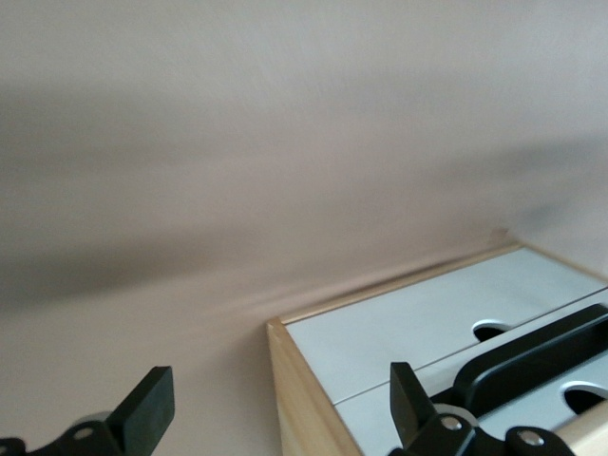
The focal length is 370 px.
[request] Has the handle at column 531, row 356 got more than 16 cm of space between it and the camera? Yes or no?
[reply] Yes.
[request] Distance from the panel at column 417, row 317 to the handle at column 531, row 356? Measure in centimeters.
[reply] Estimated: 10.2 cm.
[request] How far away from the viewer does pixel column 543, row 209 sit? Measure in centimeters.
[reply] Roughly 47.8 cm from the viewpoint.
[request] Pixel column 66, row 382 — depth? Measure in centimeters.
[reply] The camera is 29.7 cm from pixel column 66, row 382.
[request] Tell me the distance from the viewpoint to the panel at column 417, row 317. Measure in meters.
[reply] Depth: 0.351 m.
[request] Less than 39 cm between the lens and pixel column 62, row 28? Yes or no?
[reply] Yes.
